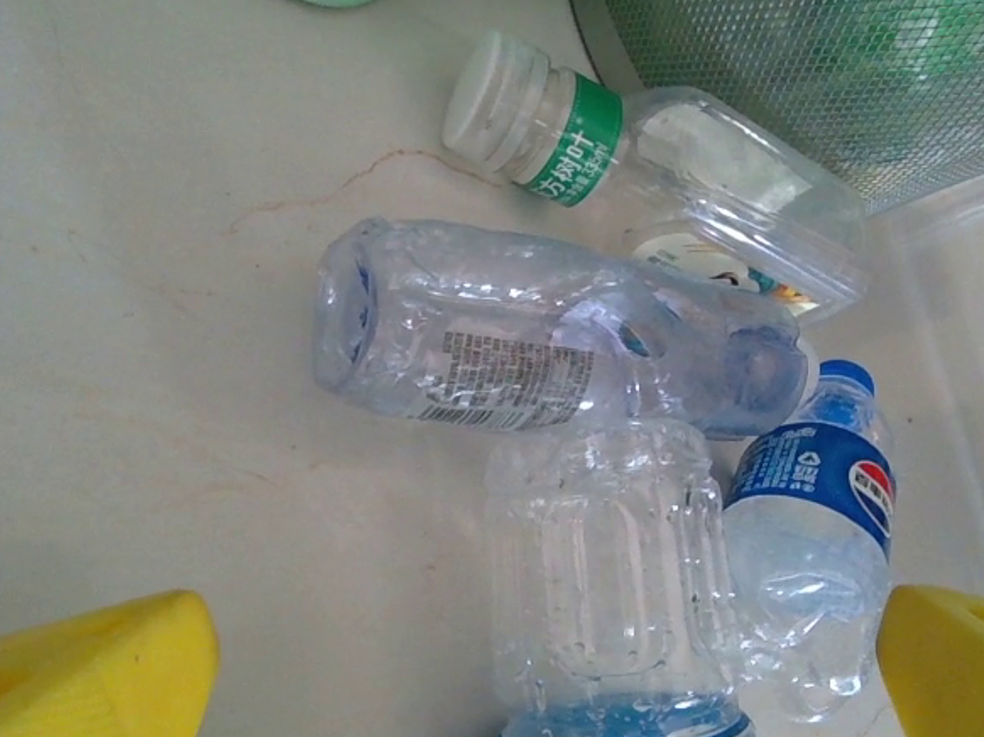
**Question:** Give the lateral move that would center the gripper on the Pepsi-labelled bottle seen at (x=820, y=529).
A. left: 8.6 cm
B. right: 8.6 cm
**Answer:** B. right: 8.6 cm

**Question:** After going 21 cm forward, am I still short of the Pepsi-labelled bottle seen at (x=820, y=529)?
A. No
B. Yes
**Answer:** A. No

